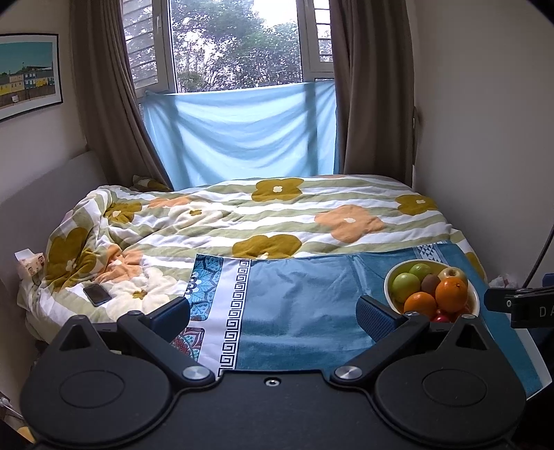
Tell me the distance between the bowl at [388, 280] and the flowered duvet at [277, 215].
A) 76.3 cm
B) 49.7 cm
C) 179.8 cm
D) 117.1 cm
A
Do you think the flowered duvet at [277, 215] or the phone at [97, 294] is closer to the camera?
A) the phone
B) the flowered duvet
A
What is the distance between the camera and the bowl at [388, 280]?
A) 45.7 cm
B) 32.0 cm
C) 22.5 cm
A
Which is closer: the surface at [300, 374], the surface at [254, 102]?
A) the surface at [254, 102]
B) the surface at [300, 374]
B
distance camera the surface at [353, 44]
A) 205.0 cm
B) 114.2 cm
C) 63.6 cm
B
